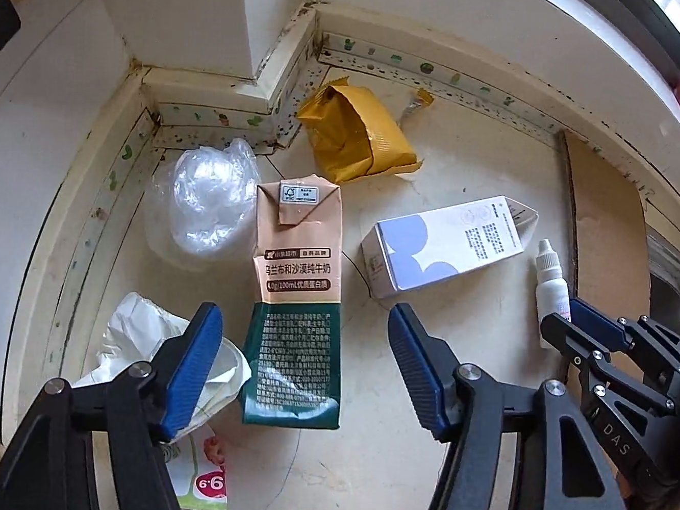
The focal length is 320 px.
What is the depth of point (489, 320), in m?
0.165
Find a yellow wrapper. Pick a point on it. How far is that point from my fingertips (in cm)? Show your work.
Where the fingertips would meet: pixel (299, 311), depth ≈ 13.1 cm
Yellow wrapper: pixel (354, 137), depth ≈ 16.6 cm
Ahead = object depth - fingertip depth = 16.6 - 13.1 = 3.5 cm
Right of the fingertips ≈ 3.0 cm
Down from the fingertips ≈ -8.5 cm
Straight-line distance = sqrt(ahead^2 + right^2 + down^2) = sqrt(3.5^2 + 3.0^2 + (-8.5)^2) = 9.7 cm
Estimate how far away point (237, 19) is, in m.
0.128
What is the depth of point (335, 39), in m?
0.218
